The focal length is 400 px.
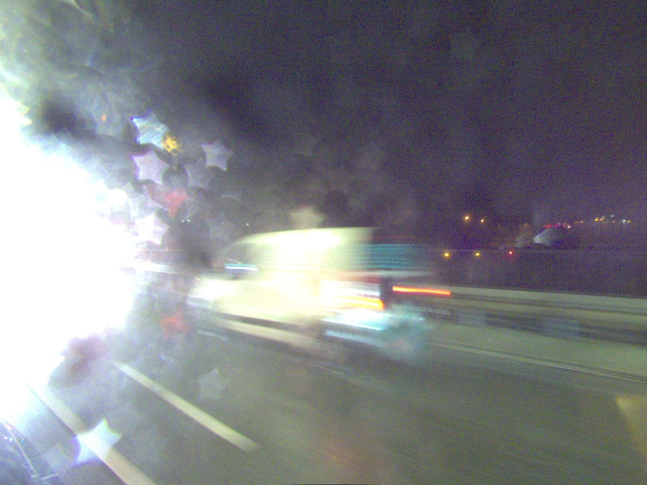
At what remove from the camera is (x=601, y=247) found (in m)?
7.62

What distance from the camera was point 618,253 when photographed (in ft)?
23.9

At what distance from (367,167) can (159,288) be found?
12.5 metres

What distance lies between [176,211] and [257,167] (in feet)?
85.9

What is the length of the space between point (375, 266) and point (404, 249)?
0.34 metres

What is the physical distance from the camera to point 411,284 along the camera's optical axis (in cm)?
397

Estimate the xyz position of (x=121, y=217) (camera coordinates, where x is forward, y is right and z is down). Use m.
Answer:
(57.79, -28.44, -3.39)

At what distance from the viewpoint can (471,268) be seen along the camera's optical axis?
193 inches

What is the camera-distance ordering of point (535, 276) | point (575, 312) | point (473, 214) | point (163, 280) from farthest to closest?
point (473, 214) > point (163, 280) > point (535, 276) > point (575, 312)

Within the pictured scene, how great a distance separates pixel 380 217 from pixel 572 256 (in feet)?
18.6

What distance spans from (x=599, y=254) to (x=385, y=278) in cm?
575

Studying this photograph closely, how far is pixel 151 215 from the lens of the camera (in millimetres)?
61719

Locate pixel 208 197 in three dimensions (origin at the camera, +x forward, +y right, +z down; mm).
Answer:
(73769, -20839, -8042)

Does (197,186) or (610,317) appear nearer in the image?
(610,317)

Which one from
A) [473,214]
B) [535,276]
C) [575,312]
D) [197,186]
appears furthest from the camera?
[197,186]

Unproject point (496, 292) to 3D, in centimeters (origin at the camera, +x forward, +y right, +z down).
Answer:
(587, 256, 72)

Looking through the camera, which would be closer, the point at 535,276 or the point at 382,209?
the point at 382,209

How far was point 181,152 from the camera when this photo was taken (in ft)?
9.11

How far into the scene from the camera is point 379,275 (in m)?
4.09

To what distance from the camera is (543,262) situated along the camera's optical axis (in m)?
8.17

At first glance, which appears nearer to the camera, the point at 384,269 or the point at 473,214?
the point at 384,269

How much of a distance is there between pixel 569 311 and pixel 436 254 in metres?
2.36

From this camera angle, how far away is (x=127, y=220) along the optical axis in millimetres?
58157
